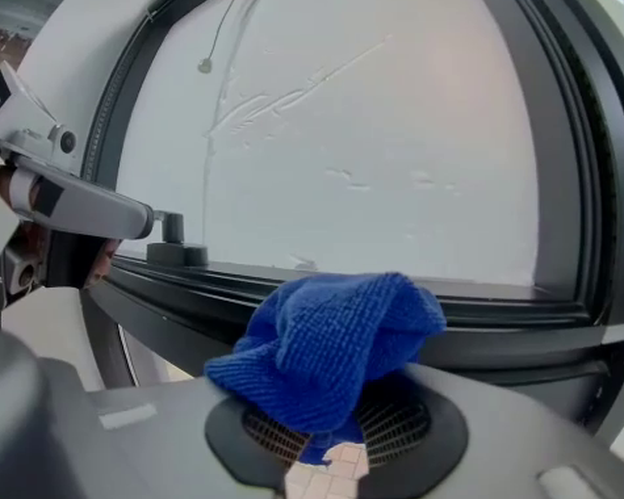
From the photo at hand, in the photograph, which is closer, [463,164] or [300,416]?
[300,416]

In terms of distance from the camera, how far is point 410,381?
65 millimetres

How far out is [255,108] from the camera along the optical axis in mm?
228

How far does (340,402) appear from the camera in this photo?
2.29 inches

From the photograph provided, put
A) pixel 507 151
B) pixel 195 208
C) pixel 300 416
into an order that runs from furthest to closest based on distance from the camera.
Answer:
pixel 195 208, pixel 507 151, pixel 300 416

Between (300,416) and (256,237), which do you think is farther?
(256,237)

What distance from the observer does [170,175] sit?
0.297m

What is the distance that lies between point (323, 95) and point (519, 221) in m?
0.241

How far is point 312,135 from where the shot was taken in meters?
0.200

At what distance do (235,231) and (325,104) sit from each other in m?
0.180

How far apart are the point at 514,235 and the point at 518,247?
0.012 meters

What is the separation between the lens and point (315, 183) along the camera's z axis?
0.200 meters

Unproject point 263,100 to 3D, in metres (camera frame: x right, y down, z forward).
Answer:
(-0.067, -0.191, 0.223)

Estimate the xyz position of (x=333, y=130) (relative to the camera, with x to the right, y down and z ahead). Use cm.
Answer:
(1.9, -12.5, 19.0)

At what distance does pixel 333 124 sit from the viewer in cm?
19.0

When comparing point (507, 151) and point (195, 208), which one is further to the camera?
point (195, 208)

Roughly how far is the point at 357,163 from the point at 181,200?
26.5cm

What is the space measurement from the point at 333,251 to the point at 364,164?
9.1 centimetres

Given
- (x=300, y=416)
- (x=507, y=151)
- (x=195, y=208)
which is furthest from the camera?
(x=195, y=208)

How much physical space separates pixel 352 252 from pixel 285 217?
3.22 inches

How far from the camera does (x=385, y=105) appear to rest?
168 mm

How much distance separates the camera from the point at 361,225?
0.601ft

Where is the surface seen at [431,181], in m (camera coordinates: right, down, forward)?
(0.107, -0.064, 0.156)
